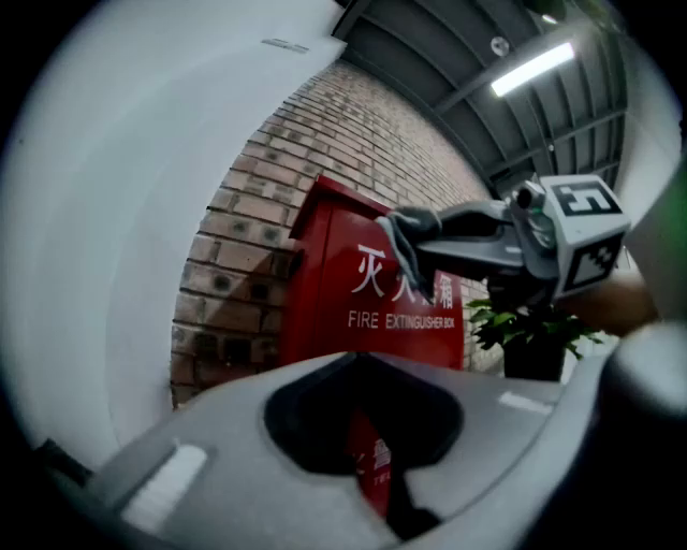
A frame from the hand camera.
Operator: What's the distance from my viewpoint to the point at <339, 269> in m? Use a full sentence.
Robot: The z-distance from the camera to the point at <339, 269> is 0.175 metres.
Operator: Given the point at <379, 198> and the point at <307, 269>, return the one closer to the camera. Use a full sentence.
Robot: Measured from the camera, the closer of the point at <379, 198> and the point at <307, 269> is the point at <307, 269>.
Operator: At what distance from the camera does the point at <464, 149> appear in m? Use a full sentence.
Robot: In this image, the depth of the point at <464, 149> is roughly 1.605 metres.
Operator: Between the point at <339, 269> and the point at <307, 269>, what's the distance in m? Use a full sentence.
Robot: The point at <307, 269> lies at a distance from the point at <339, 269> of about 0.035 metres.
